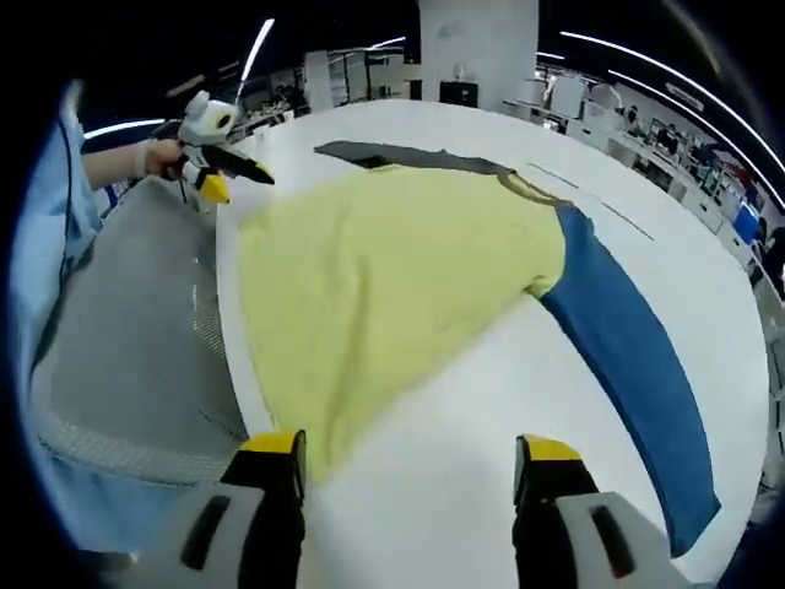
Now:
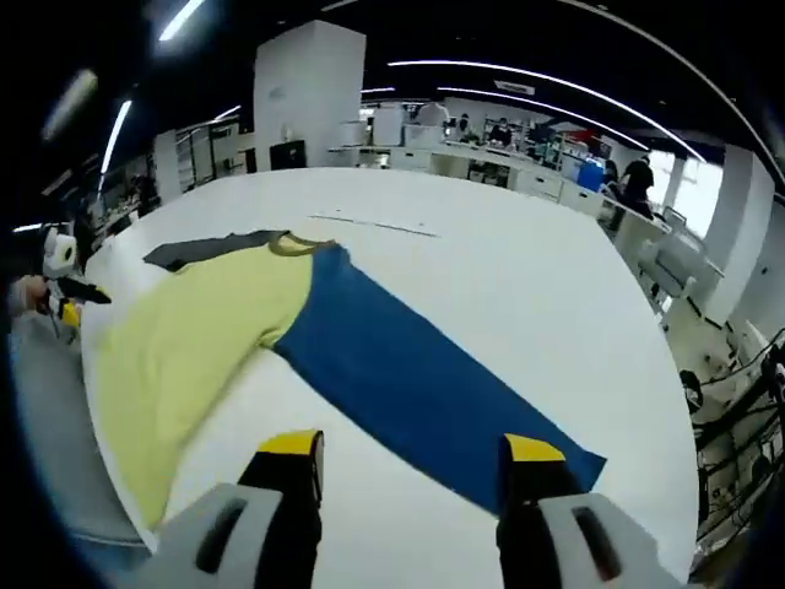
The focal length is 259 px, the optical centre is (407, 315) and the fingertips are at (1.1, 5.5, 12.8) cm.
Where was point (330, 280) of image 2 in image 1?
[583, 245]
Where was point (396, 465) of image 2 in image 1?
[640, 465]
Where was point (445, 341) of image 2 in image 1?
[673, 352]
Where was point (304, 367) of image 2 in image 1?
[576, 330]
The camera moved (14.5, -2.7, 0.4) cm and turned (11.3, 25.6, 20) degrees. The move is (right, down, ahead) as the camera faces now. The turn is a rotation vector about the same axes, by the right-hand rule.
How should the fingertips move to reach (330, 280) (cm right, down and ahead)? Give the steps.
In image 1: (583, 245)
Lens distortion: too large to triangulate
Depth by eye ≈ 31.4 cm
Right of the camera ≈ -9.6 cm
Down from the camera ≈ -4.4 cm
From the fingertips = (right, down, depth) − fingertips = (-9.6, -4.4, 31.4) − (1.1, 5.5, 12.8) = (-10.7, -9.9, 18.6) cm
Between the fingers? no
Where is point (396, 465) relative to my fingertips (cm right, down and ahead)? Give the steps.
In image 1: (640, 465)
Lens distortion: too large to triangulate
Depth by eye ≈ 15.9 cm
Right of the camera ≈ -0.7 cm
Down from the camera ≈ 10.5 cm
From the fingertips = (right, down, depth) − fingertips = (-0.7, 10.5, 15.9) − (1.1, 5.5, 12.8) = (-1.8, 5.0, 3.1) cm
Between the fingers? no
